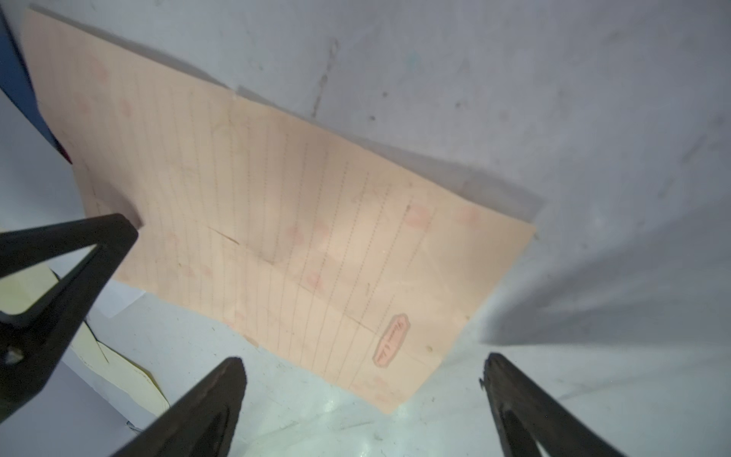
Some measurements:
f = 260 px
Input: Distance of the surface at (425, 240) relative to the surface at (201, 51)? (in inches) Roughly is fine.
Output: Around 4 inches.
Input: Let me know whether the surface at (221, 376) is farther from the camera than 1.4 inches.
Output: Yes.
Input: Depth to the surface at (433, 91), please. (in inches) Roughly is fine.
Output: Around 3 inches.
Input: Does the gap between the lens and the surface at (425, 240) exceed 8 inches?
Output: No.
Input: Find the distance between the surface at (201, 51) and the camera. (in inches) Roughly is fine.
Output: Around 3 inches.
